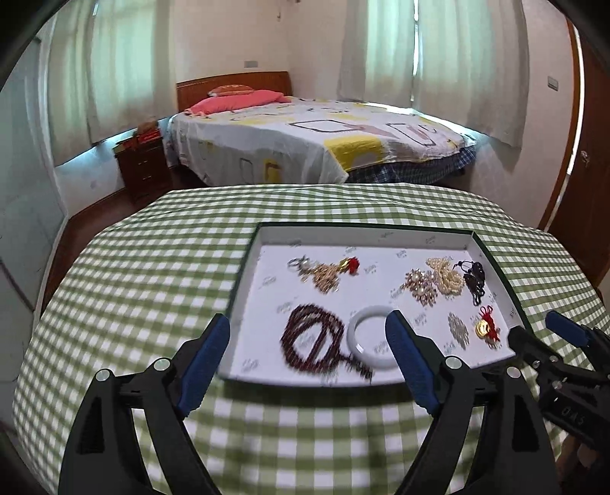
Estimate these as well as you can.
<question>what depth is the spot at pixel (227, 409) at
(Unit: cm) Answer in JSON.</question>
<answer>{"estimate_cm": 16}</answer>
<question>what depth is the spot at pixel (229, 238) at
(Unit: cm) Answer in JSON.</question>
<answer>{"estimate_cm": 34}</answer>
<question>How far away does the spot at pixel (289, 365) sit from the point where this was shot in cm? Answer in JSON.</question>
<answer>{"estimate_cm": 19}</answer>
<question>How far does the spot at pixel (256, 186) lie from the point of view of this shot in cm? Answer in JSON.</question>
<answer>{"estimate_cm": 54}</answer>
